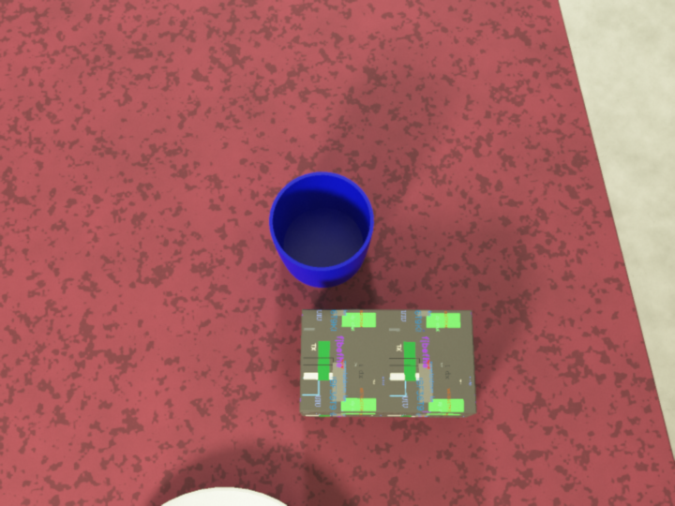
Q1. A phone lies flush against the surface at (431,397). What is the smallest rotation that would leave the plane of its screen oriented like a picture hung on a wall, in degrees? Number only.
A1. 90

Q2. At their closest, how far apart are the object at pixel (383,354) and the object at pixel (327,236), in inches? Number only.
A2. 0.9

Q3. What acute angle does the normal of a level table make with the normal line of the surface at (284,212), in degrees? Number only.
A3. 87

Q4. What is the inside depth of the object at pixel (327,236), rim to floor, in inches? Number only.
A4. 2.3

